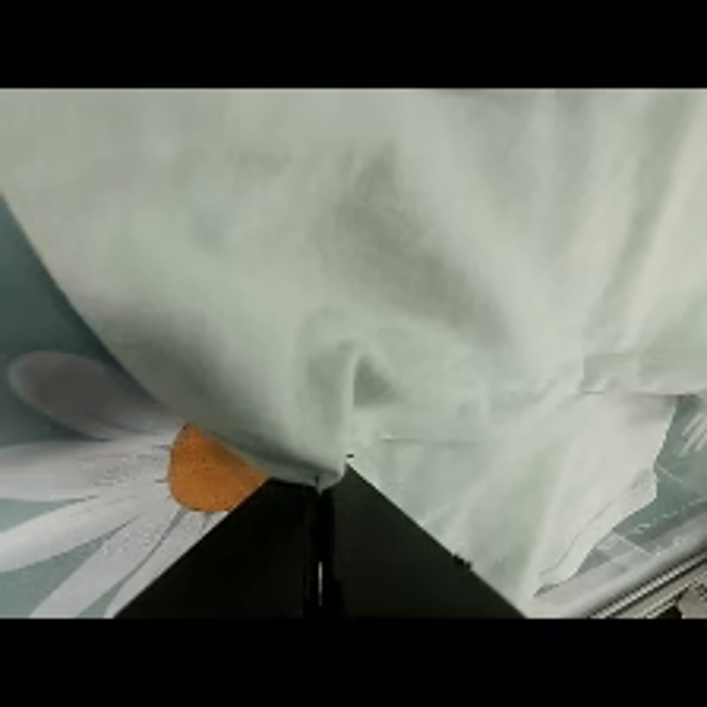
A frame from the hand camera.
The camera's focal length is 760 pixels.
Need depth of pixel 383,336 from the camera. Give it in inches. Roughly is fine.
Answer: 7 in
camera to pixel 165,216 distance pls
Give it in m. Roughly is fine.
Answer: 0.13 m
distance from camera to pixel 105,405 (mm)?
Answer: 143 mm
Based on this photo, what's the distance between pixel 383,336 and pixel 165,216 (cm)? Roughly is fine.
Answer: 7 cm
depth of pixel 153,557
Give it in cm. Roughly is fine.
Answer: 18 cm
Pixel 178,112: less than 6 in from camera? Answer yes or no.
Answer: yes
